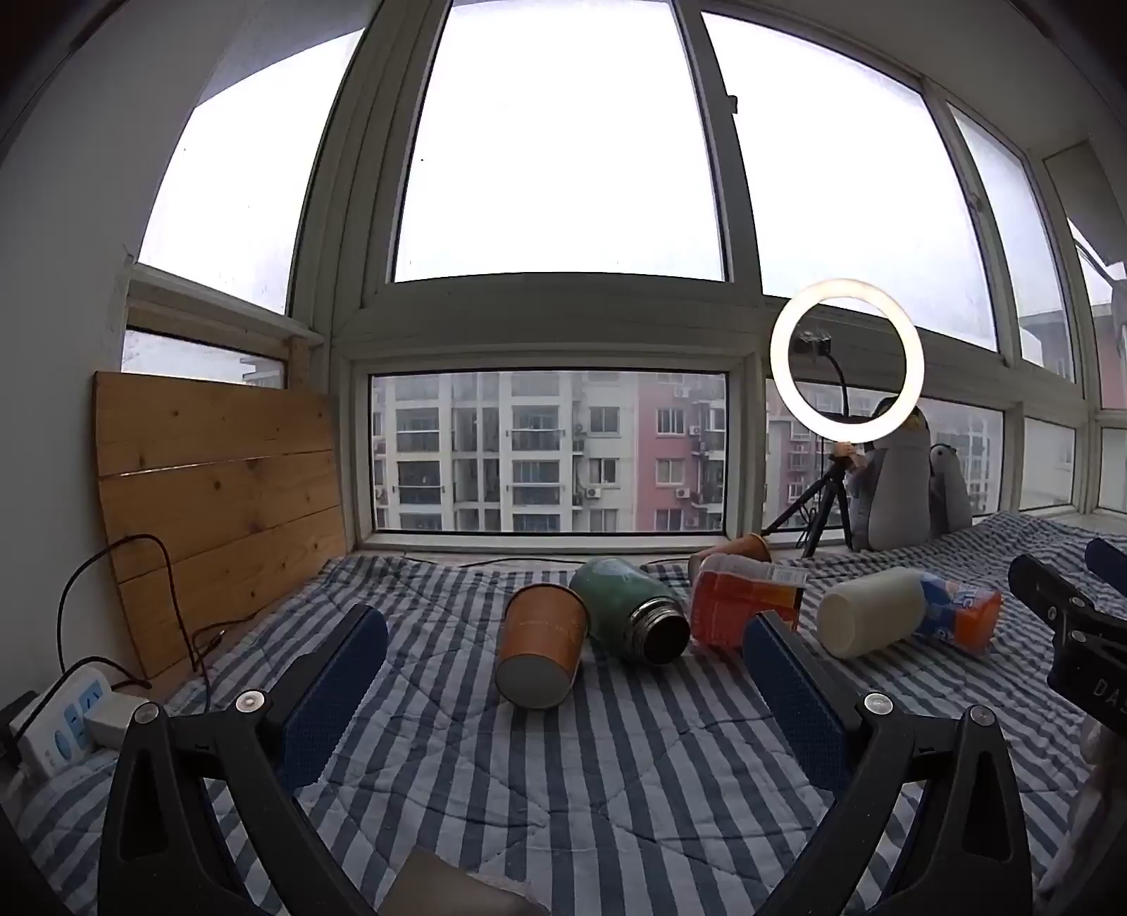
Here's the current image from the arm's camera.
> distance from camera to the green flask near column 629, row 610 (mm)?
Approximately 336 millimeters.
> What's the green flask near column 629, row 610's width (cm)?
Approximately 7.5 centimeters.
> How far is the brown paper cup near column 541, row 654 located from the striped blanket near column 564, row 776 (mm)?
Approximately 84 millimeters.
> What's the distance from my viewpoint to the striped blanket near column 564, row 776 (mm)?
Approximately 208 millimeters.
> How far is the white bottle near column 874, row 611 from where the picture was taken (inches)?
Approximately 11.6 inches.
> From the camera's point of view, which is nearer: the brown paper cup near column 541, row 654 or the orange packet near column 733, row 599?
The brown paper cup.
